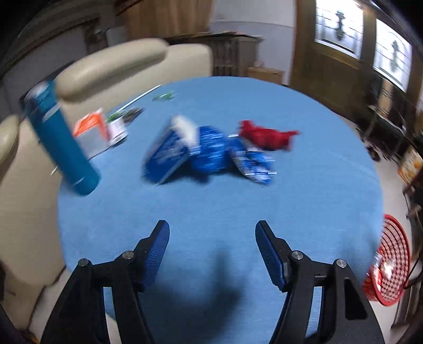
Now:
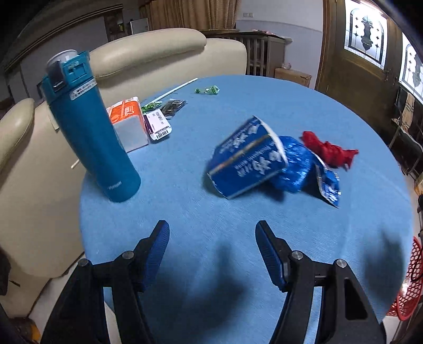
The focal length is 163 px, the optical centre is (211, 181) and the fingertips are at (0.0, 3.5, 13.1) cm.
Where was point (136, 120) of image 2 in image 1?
[97, 130]
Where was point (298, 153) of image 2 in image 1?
[209, 138]
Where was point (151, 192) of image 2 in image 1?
[106, 186]
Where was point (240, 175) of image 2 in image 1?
[159, 162]
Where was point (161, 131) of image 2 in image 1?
[118, 137]
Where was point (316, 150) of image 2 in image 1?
[248, 135]
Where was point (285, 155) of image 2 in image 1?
[197, 141]
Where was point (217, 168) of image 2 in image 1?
[147, 159]
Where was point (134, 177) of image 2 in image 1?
[93, 176]
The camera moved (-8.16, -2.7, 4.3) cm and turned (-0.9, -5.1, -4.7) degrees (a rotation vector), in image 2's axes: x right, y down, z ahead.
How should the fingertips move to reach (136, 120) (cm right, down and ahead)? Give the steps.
Match in image 1: (97, 130)
Lens distortion: too large to triangulate
Depth by eye ≈ 25.5 cm
Right of the camera ≈ -13.4 cm
Down from the camera ≈ -11.0 cm
Offset = (right, down, depth) - fingertips = (-13.4, -11.0, 25.5) - (0.0, 3.5, 13.1) = (-13.4, -14.5, 12.4) cm
Would closing now pinch that exact spot? no
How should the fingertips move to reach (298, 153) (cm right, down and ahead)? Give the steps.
Match in image 1: (209, 138)
Lens distortion: too large to triangulate
Depth by eye ≈ 17.4 cm
Right of the camera ≈ 10.5 cm
Down from the camera ≈ -3.4 cm
Offset = (right, down, depth) - fingertips = (10.5, -3.4, 17.4) - (0.0, 3.5, 13.1) = (10.5, -6.9, 4.3) cm
Would closing now pinch that exact spot? no
